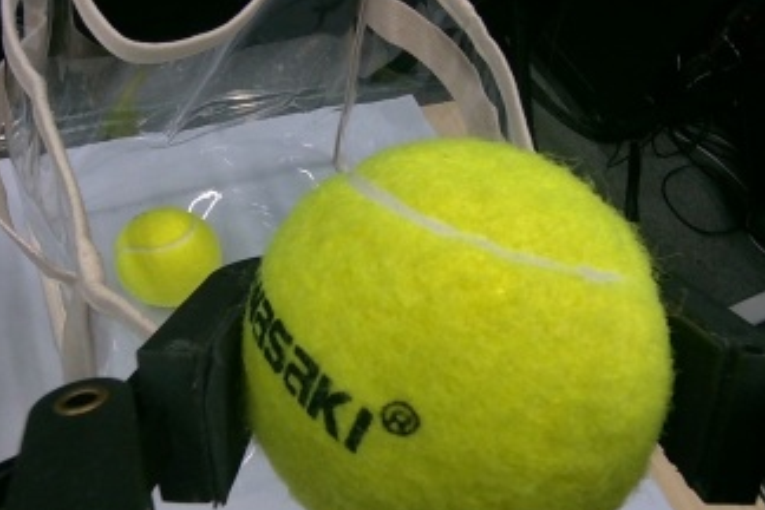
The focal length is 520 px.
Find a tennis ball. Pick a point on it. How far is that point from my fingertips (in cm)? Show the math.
Where the fingertips would meet: at (436, 291), depth: about 11.2 cm
Tennis ball: at (456, 350), depth: about 5.9 cm
Ahead = object depth - fingertip depth = 5.9 - 11.2 = -5.3 cm
Right of the fingertips: about -0.2 cm
Down from the fingertips: about 0.4 cm
Straight-line distance = sqrt(ahead^2 + right^2 + down^2) = sqrt((-5.3)^2 + (-0.2)^2 + 0.4^2) = 5.3 cm
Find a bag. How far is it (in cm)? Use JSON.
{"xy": [350, 86], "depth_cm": 38.6}
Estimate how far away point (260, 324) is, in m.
0.073
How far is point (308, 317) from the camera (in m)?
0.067
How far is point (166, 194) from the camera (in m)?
0.407
